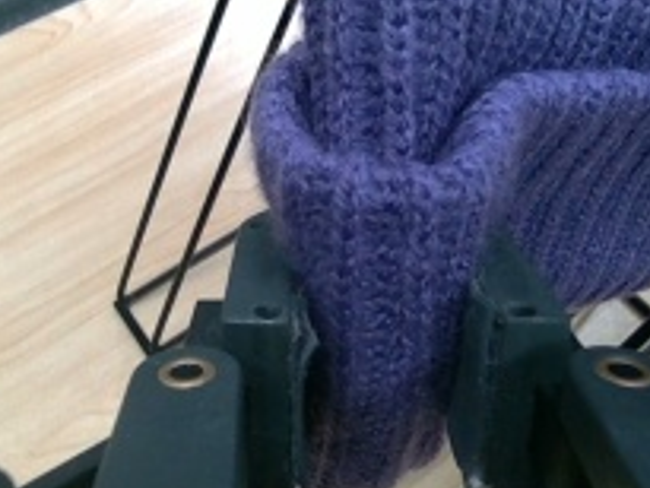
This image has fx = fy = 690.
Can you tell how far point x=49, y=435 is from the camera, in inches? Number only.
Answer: 10.7
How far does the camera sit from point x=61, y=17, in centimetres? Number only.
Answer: 40.5
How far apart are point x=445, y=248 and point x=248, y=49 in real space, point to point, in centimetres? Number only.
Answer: 34.4
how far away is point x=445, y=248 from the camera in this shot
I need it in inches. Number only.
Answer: 3.0
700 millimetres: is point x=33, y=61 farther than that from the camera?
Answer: no
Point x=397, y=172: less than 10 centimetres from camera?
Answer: yes
